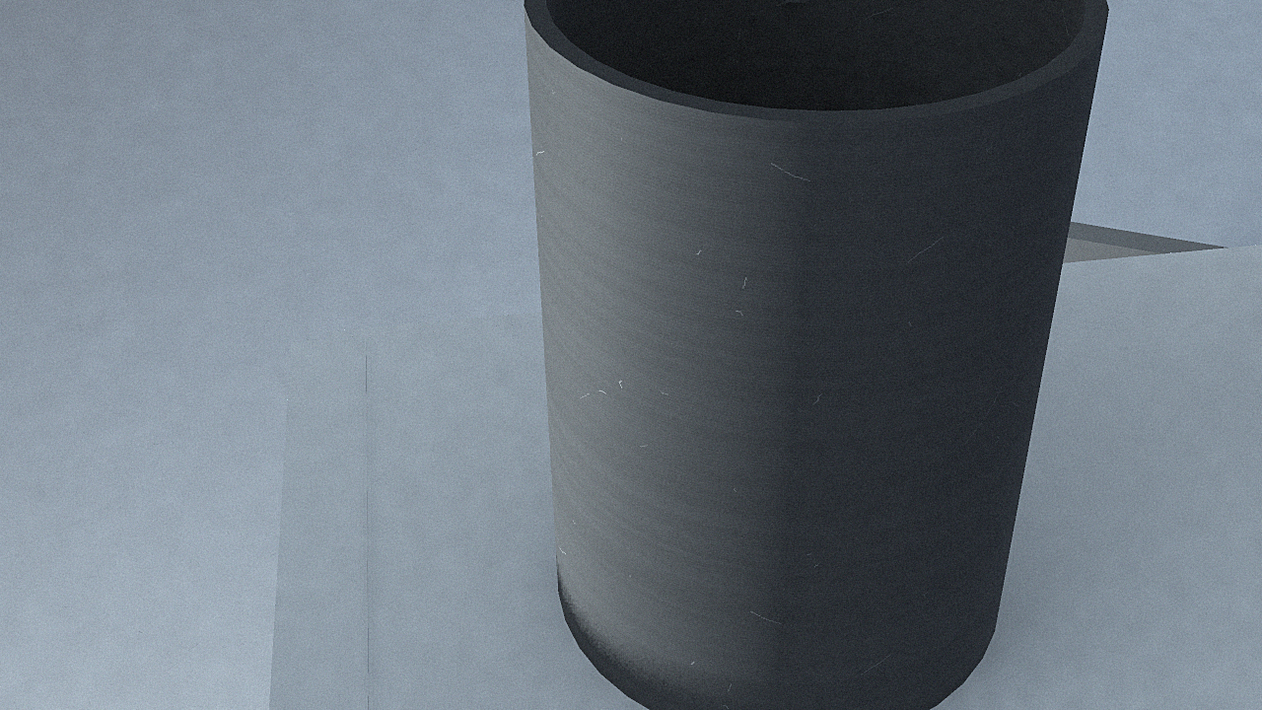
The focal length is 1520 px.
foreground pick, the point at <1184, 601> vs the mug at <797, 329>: the mug at <797, 329>
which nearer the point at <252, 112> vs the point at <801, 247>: the point at <801, 247>
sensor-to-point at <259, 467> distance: 212.7 centimetres
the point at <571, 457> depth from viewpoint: 23.8 centimetres
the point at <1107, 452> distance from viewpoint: 30.4 centimetres
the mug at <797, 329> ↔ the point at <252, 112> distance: 292.9 centimetres
